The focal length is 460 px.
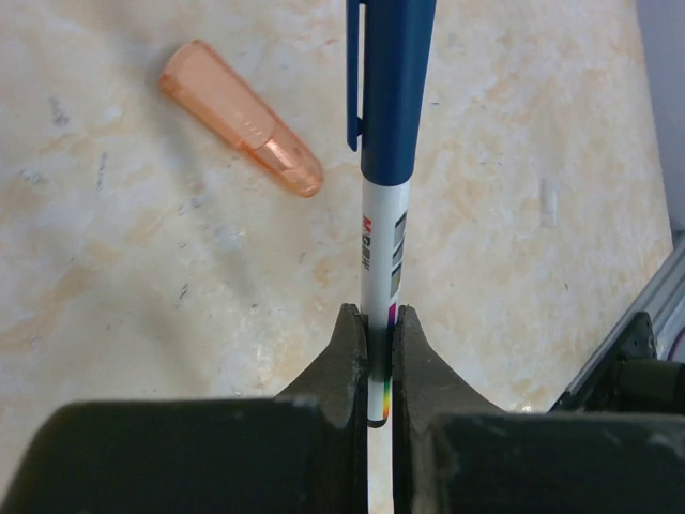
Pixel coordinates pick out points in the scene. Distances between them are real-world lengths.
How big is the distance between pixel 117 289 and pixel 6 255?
37 mm

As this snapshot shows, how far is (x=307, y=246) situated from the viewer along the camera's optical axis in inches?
9.49

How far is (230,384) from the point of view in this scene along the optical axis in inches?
8.54

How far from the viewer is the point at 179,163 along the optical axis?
0.203 m

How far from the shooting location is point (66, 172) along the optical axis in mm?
179

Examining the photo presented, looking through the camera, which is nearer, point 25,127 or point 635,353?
point 25,127

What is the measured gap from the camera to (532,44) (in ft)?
1.213

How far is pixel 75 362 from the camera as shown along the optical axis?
0.594 ft

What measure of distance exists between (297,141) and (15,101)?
10.7 centimetres

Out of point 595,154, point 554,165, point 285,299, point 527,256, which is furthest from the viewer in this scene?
point 595,154

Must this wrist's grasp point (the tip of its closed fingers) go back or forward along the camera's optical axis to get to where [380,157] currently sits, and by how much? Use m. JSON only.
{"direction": "back", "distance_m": 0.058}

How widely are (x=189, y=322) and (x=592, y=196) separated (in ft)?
1.302

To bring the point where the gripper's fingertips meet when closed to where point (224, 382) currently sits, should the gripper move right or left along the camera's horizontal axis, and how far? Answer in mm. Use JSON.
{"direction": "left", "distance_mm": 67}

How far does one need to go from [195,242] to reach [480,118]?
22.3 centimetres

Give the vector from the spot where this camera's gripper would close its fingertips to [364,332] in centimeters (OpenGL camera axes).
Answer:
(-0.8, 0.0, 3.2)

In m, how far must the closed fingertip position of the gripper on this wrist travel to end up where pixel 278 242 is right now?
0.097

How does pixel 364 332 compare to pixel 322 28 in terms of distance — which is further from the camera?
pixel 322 28

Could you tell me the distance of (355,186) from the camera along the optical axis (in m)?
0.259

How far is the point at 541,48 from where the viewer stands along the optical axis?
377mm

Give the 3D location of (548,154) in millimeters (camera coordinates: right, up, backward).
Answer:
(178, 88, -384)

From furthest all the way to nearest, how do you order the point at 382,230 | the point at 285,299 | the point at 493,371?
the point at 493,371 → the point at 285,299 → the point at 382,230

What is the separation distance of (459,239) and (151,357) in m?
0.204

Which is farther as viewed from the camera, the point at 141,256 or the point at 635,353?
the point at 635,353

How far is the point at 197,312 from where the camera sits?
0.208m

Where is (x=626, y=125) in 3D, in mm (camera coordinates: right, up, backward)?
(316, 146, -485)

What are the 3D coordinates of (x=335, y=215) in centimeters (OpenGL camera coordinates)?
(-0.3, 2.2, -25.1)

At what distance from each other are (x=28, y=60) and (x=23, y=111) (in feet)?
0.061
